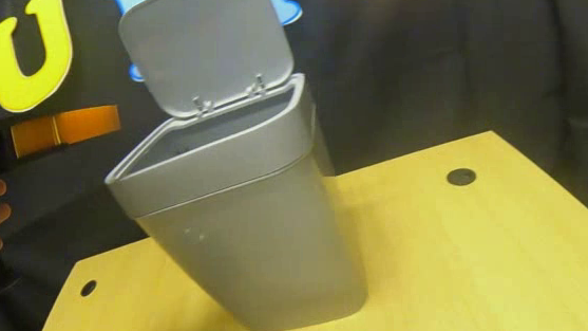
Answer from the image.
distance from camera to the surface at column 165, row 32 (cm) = 36.9
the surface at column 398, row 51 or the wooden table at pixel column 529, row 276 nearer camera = wooden table at pixel column 529, row 276
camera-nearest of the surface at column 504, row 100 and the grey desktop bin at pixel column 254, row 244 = grey desktop bin at pixel column 254, row 244
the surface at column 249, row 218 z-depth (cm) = 29.7
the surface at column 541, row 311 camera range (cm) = 25.4
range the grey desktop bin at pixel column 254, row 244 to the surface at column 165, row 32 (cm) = 30.7
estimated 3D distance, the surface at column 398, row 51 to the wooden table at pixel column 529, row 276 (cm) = 52.9
